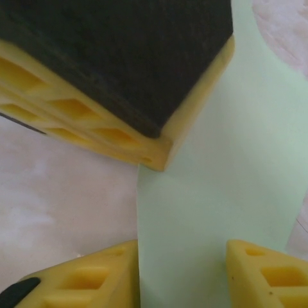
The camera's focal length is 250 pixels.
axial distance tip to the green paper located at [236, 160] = 4.4 cm.
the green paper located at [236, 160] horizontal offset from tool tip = Right: 2.5 cm.
